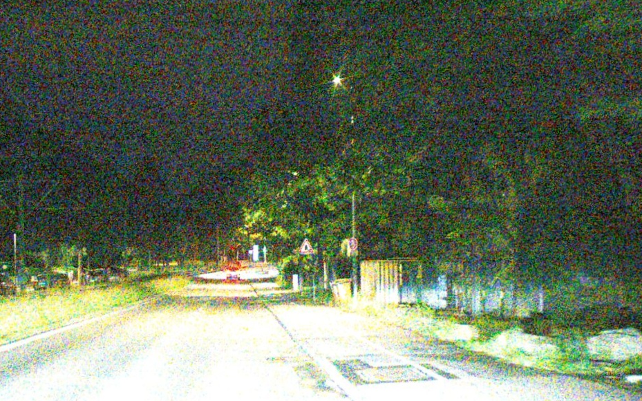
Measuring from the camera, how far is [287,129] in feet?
176

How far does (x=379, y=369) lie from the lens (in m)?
17.0

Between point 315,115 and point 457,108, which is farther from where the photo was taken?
point 315,115

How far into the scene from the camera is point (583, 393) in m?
13.1

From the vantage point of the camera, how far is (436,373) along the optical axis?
52.6ft

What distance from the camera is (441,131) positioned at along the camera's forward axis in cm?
2749

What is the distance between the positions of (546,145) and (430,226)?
89.9 feet

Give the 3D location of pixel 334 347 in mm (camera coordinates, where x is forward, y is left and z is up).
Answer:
(21850, -275, -2742)

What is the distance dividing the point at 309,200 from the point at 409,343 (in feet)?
102

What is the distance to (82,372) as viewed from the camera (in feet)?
54.7

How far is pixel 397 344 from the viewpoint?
72.0 ft

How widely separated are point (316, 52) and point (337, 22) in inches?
1356

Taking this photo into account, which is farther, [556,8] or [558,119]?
[558,119]

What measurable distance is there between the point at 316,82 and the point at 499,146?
2792 centimetres

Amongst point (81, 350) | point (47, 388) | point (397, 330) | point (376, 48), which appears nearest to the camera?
point (47, 388)

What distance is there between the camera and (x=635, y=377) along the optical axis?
1438cm

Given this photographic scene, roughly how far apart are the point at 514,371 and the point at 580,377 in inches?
55.9

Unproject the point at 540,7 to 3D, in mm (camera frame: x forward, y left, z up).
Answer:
(7303, -1380, 1159)

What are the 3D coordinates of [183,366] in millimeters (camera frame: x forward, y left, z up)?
(18296, 2276, -2622)

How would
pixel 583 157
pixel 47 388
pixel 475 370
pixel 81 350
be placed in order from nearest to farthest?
pixel 47 388 → pixel 475 370 → pixel 81 350 → pixel 583 157

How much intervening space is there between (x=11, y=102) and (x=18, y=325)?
46468 millimetres

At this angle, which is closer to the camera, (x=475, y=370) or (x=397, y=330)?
(x=475, y=370)

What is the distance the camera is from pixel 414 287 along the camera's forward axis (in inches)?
1435
